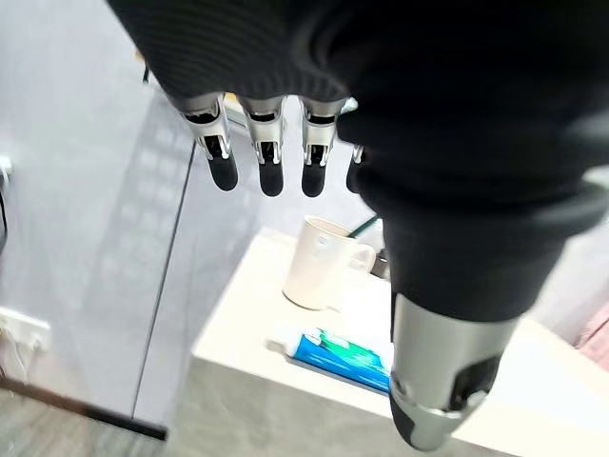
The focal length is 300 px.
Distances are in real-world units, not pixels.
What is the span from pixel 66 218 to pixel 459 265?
87.3cm

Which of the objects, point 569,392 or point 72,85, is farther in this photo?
point 72,85

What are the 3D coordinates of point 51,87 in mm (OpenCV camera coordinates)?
(-546, -333, 627)

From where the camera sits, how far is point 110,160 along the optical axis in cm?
67.1

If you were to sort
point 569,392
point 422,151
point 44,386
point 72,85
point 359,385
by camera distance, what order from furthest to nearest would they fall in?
point 44,386 → point 72,85 → point 569,392 → point 359,385 → point 422,151

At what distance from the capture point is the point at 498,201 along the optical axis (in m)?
0.06

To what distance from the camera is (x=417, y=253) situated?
80 millimetres

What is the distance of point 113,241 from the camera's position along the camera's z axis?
0.72m

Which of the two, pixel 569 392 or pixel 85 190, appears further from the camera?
pixel 85 190

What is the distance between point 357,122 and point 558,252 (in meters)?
0.06

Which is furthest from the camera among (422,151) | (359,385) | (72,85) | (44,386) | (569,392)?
(44,386)

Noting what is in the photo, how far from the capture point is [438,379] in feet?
0.34

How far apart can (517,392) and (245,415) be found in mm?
359

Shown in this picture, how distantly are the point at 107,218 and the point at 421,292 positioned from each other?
2.634 ft

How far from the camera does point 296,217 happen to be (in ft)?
2.38

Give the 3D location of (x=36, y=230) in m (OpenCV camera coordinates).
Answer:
(-0.644, -0.032, 0.702)

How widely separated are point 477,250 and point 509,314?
27 mm

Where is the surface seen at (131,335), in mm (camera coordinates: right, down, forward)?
(-466, 238, 781)

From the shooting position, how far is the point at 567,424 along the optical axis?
0.37 metres

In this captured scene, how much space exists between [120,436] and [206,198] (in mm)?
753

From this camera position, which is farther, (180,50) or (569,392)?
(569,392)

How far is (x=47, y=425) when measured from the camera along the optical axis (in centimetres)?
81.3

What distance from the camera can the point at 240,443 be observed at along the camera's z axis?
304 mm
